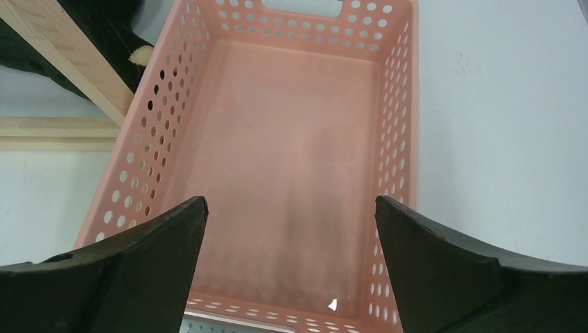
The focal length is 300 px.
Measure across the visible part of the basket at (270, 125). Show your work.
Physical size ≈ 20.9 cm
Opposite edges: (108, 162), (415, 166)
Size in pixels = sqrt((415 - 108)^2 + (166 - 162)^2) = 307 px
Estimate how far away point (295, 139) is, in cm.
30.1
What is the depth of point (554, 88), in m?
0.333
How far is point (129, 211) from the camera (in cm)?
22.4
